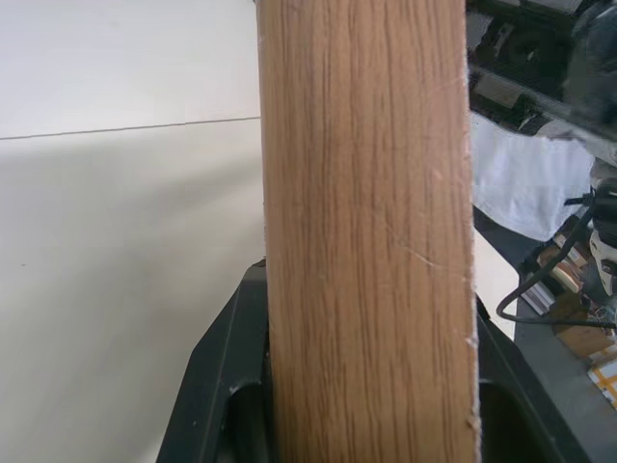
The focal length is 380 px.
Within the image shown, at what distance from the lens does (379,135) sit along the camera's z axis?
5.8 cm

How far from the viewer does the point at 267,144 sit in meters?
0.062

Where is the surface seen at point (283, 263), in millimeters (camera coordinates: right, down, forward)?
(-4, 5, 60)

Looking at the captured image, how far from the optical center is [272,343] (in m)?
0.062

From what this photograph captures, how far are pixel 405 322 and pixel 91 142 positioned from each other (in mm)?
235

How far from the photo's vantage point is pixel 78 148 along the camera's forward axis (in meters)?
0.220

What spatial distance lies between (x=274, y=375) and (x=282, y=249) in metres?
0.021

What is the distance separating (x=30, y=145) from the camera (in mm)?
203

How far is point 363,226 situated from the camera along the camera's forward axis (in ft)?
0.191

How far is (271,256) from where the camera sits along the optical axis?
0.062 m

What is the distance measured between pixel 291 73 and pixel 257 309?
42 millimetres

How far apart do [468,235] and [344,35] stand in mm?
36

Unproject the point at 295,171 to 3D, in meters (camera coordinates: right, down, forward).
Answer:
(-0.002, -0.010, 0.060)

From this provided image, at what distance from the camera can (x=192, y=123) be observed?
29.3 cm

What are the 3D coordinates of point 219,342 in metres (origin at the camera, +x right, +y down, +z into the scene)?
(-0.015, 0.019, 0.066)

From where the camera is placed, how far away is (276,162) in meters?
0.061

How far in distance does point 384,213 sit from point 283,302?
2.1 cm
